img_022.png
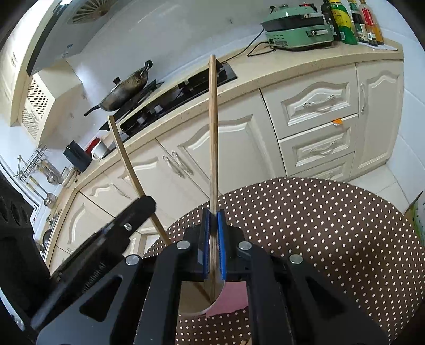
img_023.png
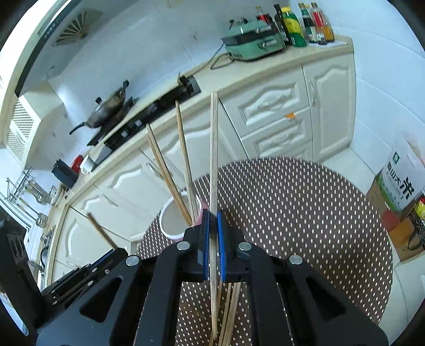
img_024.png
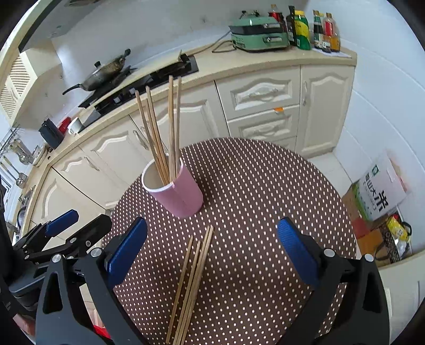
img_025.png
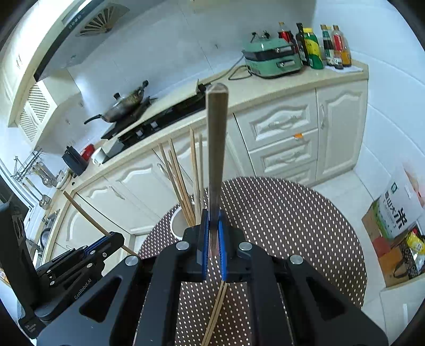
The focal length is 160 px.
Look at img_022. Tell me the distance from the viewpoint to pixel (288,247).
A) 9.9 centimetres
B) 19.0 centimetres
B
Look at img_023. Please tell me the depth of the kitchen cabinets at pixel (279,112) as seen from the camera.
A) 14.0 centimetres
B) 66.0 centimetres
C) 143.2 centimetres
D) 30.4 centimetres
B
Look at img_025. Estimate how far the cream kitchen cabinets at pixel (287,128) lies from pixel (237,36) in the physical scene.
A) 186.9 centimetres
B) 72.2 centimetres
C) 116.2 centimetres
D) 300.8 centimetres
B
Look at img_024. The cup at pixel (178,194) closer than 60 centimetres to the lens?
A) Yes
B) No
A
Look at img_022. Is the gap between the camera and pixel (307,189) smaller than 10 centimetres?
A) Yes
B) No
B
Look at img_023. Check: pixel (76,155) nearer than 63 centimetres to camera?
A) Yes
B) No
B
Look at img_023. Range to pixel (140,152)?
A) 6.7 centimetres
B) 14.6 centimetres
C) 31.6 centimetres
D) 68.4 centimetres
D
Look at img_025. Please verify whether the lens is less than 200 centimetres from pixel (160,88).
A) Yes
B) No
A
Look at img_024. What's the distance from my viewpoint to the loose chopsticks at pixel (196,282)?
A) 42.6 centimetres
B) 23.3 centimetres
B
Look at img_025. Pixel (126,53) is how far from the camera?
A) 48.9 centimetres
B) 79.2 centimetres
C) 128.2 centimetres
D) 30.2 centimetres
B
